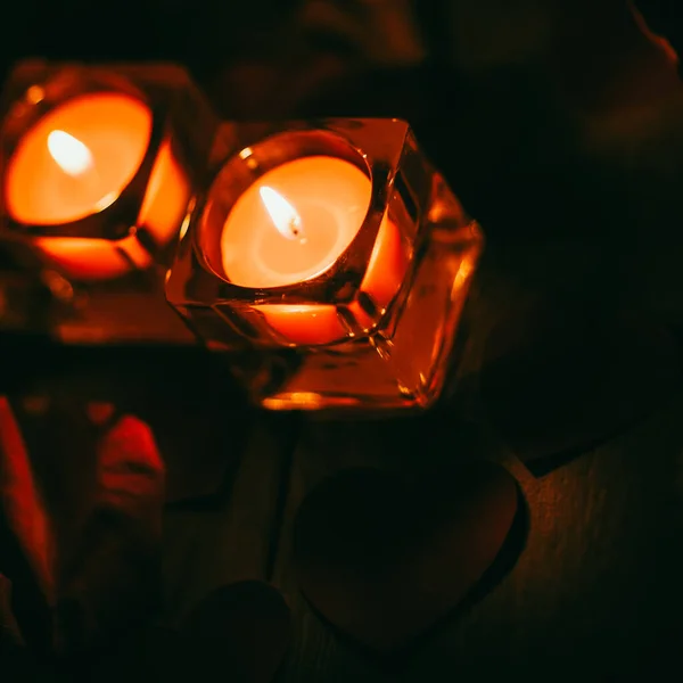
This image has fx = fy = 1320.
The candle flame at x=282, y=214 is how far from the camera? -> 28.6 cm.
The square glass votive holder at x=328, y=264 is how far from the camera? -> 28.1 cm.
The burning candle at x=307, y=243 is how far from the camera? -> 29.0 cm.
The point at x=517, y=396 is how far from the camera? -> 27.3 cm.
